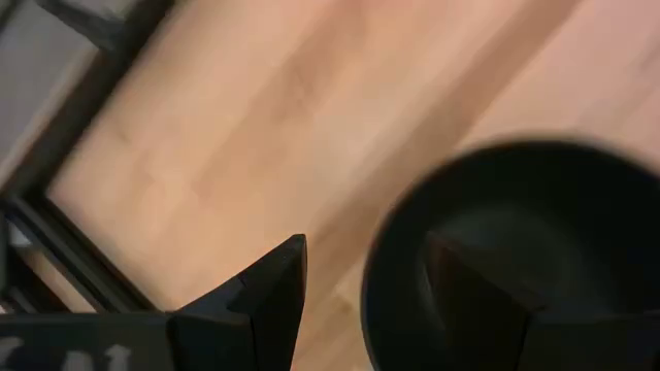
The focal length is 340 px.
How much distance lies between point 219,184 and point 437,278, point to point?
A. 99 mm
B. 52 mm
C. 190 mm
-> C
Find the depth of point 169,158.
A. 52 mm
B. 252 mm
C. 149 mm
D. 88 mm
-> B
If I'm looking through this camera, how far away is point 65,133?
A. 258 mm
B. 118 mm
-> A
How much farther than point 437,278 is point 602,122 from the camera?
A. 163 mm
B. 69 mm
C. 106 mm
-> C
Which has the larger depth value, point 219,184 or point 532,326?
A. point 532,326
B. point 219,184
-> B
